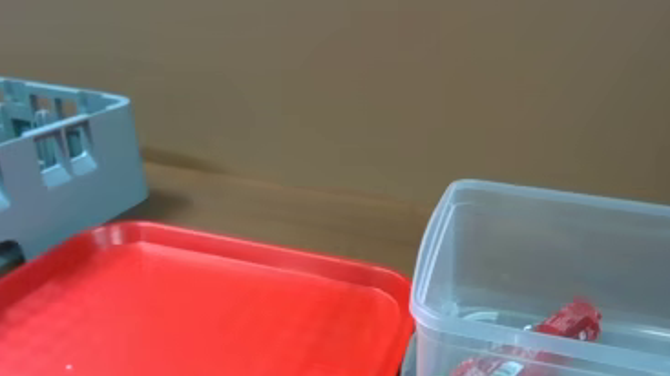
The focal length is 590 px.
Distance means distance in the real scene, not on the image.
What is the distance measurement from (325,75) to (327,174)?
0.11 meters

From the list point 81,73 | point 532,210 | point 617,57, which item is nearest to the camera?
point 532,210

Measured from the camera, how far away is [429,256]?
31.9cm

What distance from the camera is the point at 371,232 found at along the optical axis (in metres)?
0.57

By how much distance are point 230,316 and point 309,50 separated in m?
0.30

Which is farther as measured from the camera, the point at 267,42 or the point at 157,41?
the point at 157,41

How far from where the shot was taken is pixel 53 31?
71.8cm

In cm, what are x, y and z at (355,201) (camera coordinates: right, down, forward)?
(2.3, 1.5, 63.5)

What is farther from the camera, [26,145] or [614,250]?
[26,145]

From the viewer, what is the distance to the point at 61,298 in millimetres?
451

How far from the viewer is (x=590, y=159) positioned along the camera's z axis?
56.3 cm

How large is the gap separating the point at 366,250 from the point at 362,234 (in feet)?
0.11

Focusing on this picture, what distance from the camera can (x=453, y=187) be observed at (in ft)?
1.33

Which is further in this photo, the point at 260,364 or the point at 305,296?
the point at 305,296

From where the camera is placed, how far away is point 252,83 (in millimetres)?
656

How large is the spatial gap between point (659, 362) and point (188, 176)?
21.63 inches

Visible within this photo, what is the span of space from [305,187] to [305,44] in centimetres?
15.4

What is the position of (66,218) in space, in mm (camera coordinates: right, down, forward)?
(-229, 27, 533)

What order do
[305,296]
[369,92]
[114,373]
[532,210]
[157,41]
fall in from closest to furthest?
[114,373]
[532,210]
[305,296]
[369,92]
[157,41]

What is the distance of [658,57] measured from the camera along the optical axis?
511mm

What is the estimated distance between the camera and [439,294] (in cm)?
34.2

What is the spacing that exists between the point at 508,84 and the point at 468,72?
0.04 metres

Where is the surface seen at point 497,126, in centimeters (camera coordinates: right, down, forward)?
(16.3, -6.1, 58.3)
